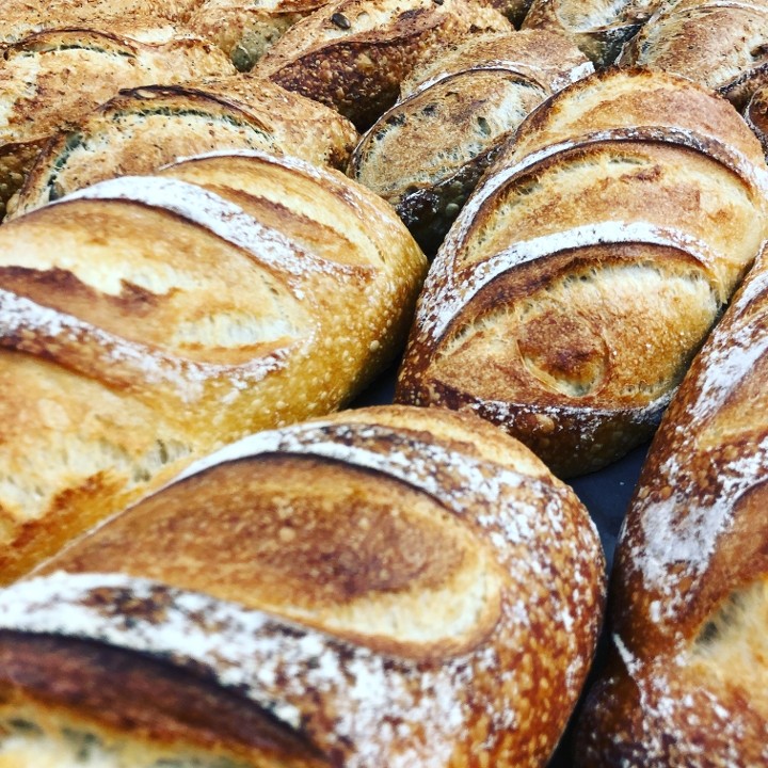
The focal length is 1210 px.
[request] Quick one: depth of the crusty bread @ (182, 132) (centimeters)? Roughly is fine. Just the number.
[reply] 81
